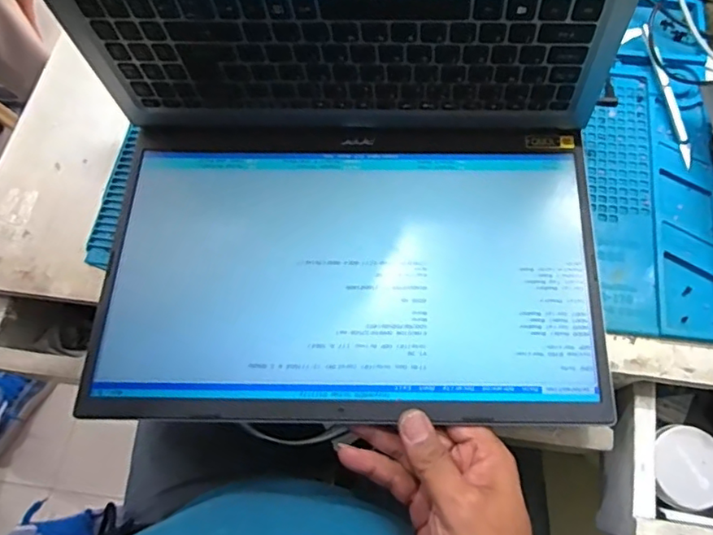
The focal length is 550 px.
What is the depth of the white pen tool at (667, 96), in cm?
45.2
